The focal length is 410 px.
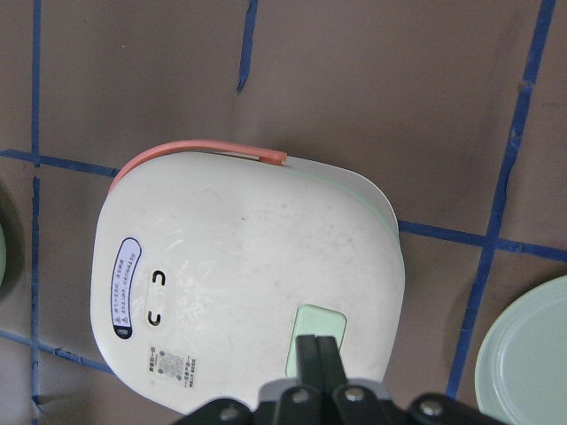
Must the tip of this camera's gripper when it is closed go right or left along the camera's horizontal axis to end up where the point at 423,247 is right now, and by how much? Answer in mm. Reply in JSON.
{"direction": "right", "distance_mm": 112}

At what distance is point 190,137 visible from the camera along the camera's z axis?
1.358 feet

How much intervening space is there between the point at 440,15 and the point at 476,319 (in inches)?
10.46

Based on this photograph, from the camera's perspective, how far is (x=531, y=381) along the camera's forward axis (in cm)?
35.8

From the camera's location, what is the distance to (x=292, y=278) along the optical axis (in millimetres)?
212

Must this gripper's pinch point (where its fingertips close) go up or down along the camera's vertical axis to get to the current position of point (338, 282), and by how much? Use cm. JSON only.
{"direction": "up", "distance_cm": 2.3}

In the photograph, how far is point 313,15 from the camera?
1.191 ft

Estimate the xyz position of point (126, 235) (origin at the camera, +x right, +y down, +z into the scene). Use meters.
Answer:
(-0.093, 0.015, 0.233)

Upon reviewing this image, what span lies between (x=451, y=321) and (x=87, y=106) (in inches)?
16.91

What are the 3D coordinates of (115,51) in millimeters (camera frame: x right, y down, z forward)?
(-178, -163, 420)

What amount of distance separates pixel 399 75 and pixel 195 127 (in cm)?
20.0

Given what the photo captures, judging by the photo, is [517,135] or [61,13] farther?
[61,13]

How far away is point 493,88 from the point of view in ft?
1.101

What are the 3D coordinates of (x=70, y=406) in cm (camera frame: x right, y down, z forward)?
(-28.2, 25.4, 52.5)

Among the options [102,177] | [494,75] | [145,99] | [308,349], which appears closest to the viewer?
[308,349]

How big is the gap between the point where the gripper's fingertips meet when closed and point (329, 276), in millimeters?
55

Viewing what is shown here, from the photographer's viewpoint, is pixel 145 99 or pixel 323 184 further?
pixel 145 99

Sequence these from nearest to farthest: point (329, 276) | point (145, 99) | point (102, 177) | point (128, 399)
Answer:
point (329, 276), point (145, 99), point (102, 177), point (128, 399)

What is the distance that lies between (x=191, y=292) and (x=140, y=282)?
0.033 m

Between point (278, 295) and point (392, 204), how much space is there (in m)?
0.193

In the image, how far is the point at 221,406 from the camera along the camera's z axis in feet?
0.346

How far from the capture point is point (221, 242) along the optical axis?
8.60 inches

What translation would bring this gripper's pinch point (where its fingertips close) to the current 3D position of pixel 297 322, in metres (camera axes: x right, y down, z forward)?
(-0.006, -0.001, 0.055)

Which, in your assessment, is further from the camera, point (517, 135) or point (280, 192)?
point (517, 135)

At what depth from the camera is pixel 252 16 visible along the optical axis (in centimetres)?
37.7

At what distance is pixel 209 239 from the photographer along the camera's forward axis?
22.0cm

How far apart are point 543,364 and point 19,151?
58.5cm
